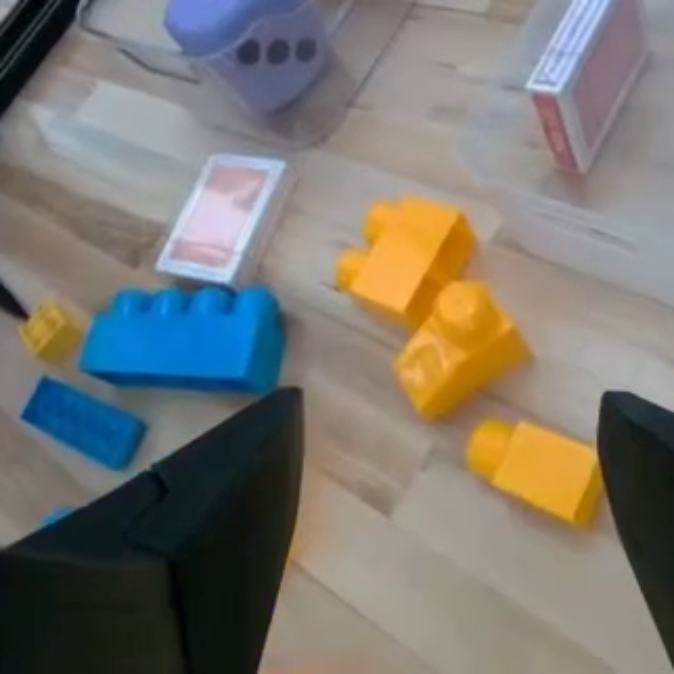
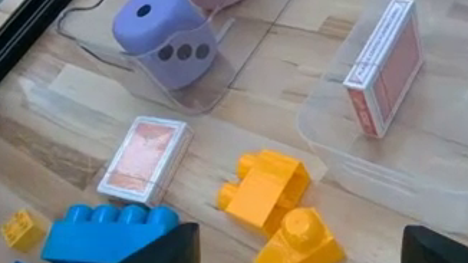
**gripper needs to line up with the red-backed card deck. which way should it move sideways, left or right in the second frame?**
left

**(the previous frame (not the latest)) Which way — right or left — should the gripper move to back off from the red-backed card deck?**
left

